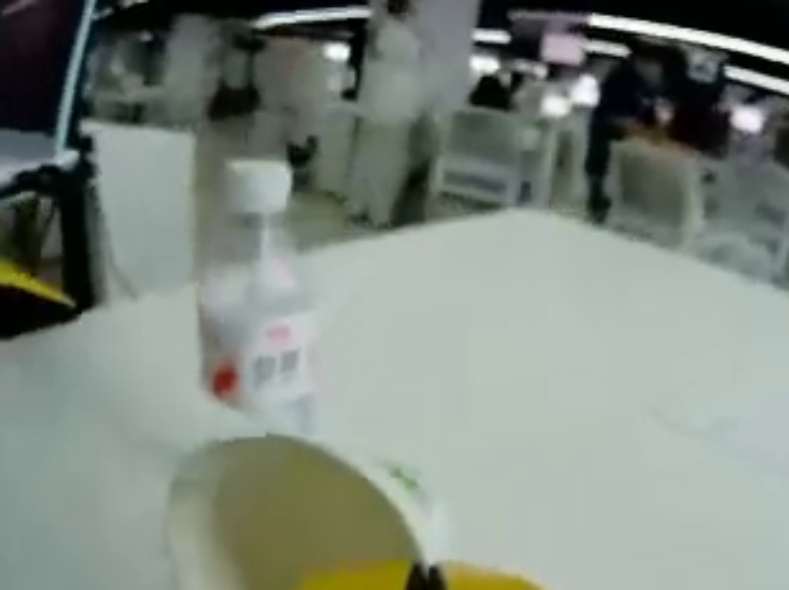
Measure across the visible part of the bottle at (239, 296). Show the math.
True size ~ 5.4 cm
Edge pixels: (197, 296), (310, 296)
Size in the image = 310 - 197 = 113 px
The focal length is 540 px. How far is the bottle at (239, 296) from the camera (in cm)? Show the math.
Depth = focal length * true size / size in the image = 540 * 5.4 / 113 = 25.8 cm
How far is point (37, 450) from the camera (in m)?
0.281
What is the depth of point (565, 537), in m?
0.279
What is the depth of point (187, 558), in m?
0.139
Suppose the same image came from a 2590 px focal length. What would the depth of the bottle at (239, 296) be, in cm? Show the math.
Depth = focal length * true size / size in the image = 2590 * 5.4 / 113 = 123.8 cm
